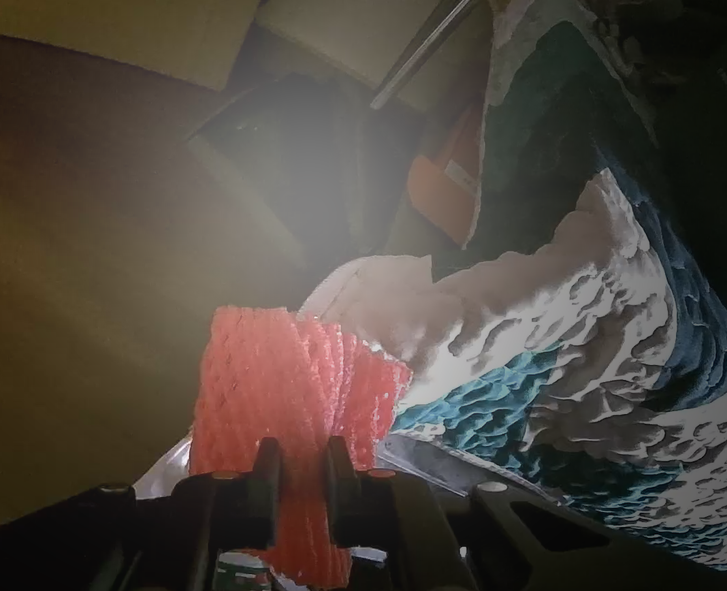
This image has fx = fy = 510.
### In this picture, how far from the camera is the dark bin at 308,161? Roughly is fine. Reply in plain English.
The dark bin at 308,161 lies at roughly 66cm from the camera.

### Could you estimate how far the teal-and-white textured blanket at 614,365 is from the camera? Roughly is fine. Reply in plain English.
Seen from the camera, the teal-and-white textured blanket at 614,365 lies at a depth of 22cm.

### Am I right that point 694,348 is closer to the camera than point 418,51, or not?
yep

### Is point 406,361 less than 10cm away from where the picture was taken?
nope

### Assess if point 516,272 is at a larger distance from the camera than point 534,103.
nope

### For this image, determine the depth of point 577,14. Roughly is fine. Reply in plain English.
The camera's distance to point 577,14 comes out to 38cm.

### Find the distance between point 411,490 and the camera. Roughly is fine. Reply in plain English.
Looking through the camera, point 411,490 is about 9cm away.

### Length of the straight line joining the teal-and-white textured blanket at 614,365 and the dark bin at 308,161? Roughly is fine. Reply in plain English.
Measured point to point, the teal-and-white textured blanket at 614,365 and the dark bin at 308,161 are 52cm apart.

